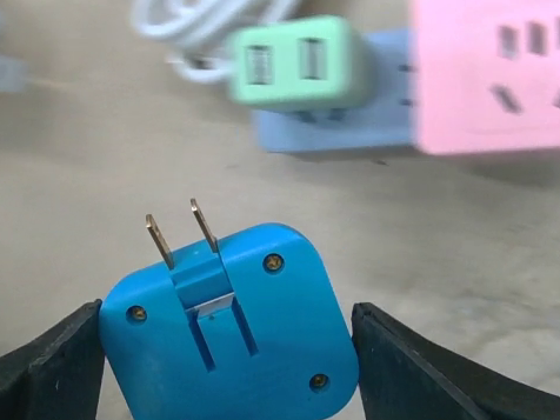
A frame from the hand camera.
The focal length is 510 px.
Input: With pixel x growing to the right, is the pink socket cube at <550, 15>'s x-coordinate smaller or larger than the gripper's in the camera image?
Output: larger
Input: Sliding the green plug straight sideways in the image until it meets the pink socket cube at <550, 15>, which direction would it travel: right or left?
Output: right
